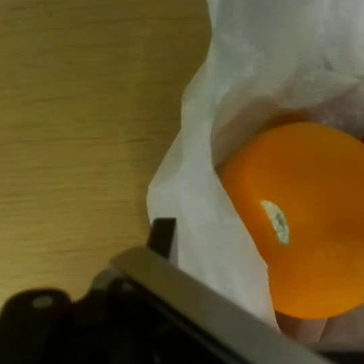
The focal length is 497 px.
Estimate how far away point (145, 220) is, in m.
0.257
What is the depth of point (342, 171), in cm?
18.7
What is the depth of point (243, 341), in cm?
8.7
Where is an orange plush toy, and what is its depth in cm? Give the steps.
Position in the image: (325, 217)
Edges: (285, 124), (359, 305)
Span in the image = sqrt((359 - 285)^2 + (305 - 124)^2) = 196 px
Physical span: about 7.6 cm
Distance from the camera = focal length * physical span / span in the image = 497 * 7.6 / 196 = 19.3 cm
